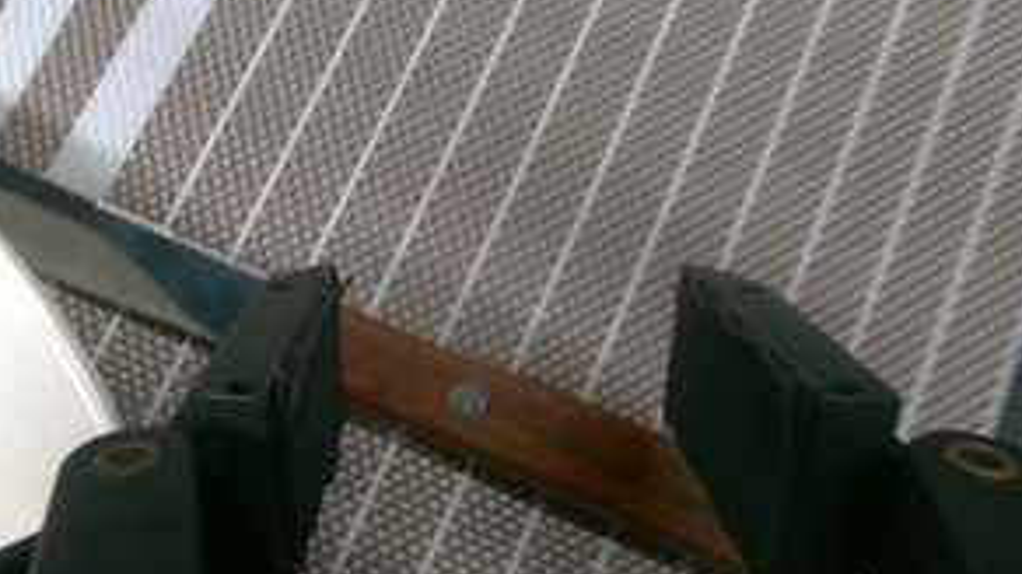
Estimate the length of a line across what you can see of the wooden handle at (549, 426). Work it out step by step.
Actual size ≈ 1.5 cm
Endpoints: (526, 480), (563, 394)
Size in pixels = √((563 − 526)² + (480 − 394)²) = 94 px
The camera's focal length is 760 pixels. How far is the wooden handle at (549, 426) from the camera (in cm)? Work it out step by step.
Distance = focal length × actual size ÷ size in pixels = 760 × 1.5 ÷ 94 = 12.1 cm
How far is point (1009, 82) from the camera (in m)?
0.142
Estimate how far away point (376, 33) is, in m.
0.137
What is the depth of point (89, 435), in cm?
9.0
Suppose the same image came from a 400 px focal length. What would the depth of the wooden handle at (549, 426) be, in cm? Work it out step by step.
Distance = focal length × actual size ÷ size in pixels = 400 × 1.5 ÷ 94 = 6.4 cm
